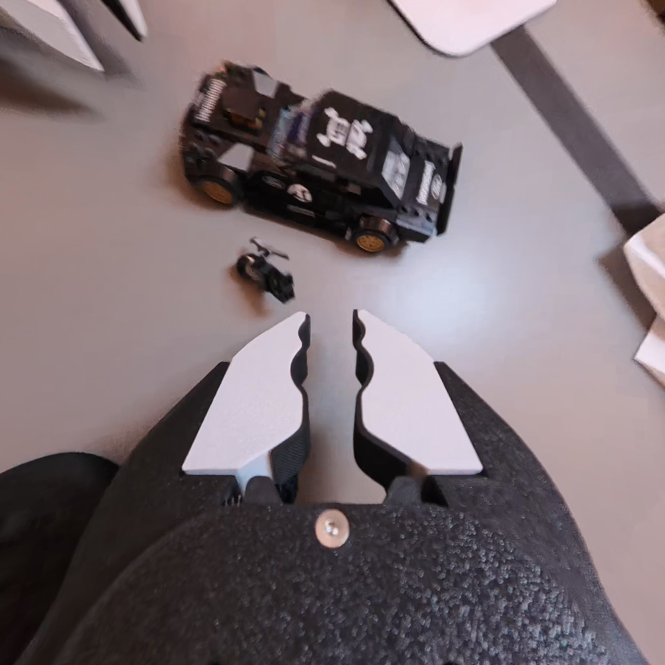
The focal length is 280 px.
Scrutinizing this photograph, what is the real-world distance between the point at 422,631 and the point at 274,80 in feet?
0.77

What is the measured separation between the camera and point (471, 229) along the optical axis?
0.20 metres

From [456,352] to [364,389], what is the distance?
127mm

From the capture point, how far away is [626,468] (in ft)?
0.64

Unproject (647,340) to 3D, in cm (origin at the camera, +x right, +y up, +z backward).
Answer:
(23.7, -0.6, -21.0)

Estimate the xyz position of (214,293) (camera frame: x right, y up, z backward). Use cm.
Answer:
(-7.1, 2.4, -16.8)

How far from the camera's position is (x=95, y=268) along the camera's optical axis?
159 mm

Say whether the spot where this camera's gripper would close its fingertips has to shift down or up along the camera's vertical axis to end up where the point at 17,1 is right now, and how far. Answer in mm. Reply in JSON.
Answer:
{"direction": "up", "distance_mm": 139}

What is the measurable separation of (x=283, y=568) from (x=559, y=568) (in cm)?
4.7

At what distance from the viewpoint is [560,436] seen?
190mm

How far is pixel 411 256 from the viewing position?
0.634ft

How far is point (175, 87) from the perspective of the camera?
0.18 metres

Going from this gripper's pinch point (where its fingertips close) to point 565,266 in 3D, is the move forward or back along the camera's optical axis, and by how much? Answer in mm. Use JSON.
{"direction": "forward", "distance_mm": 68}

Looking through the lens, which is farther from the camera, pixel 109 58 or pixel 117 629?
pixel 109 58

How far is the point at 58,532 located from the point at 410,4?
40.7 cm

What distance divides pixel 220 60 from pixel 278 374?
0.24 metres

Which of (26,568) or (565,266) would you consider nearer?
(26,568)

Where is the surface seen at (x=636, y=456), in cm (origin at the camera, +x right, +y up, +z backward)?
(21.4, -8.7, -19.6)

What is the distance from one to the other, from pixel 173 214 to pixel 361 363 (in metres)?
0.15

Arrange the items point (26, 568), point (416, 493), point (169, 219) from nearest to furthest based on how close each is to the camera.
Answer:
point (416, 493), point (26, 568), point (169, 219)

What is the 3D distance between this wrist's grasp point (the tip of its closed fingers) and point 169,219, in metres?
0.12

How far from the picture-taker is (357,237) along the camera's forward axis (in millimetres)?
175

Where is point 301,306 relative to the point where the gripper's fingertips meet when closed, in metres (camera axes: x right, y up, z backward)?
(-0.020, 0.008, -0.031)

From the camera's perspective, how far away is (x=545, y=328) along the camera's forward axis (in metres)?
0.20

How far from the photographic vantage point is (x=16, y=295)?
0.15 metres

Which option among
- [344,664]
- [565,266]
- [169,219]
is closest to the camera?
[344,664]

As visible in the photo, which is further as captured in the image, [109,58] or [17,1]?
[109,58]
